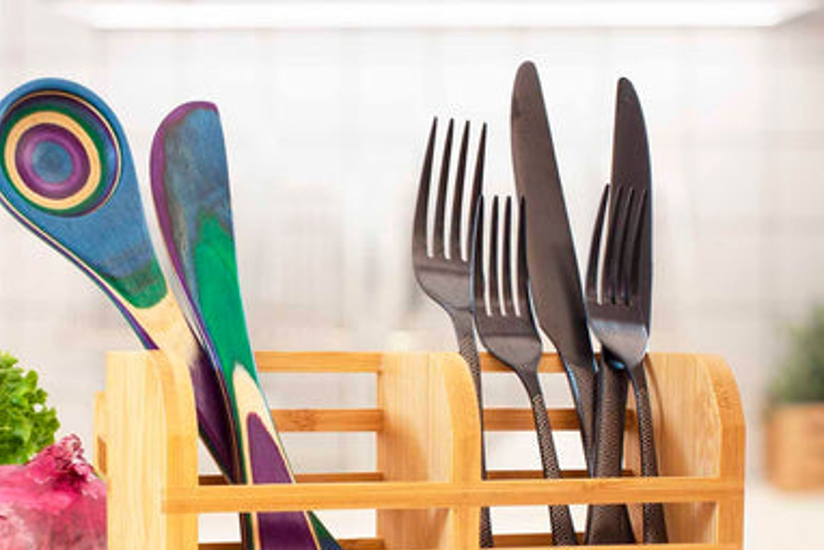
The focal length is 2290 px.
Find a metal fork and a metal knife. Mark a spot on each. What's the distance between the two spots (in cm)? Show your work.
Metal fork: pixel (456, 300), depth ≈ 86.8 cm
Metal knife: pixel (551, 244), depth ≈ 88.1 cm
Offset in the image plane ≈ 4.3 cm
Depth offset = 88.1 - 86.8 = 1.3 cm
Distance = √(offset in the image plane² + depth offset²) = √(4.3² + 1.3²) = 4.5 cm
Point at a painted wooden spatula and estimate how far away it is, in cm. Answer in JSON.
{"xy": [229, 352], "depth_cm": 81.9}
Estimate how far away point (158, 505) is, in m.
0.786
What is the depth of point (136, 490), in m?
0.810
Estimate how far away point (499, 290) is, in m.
0.881
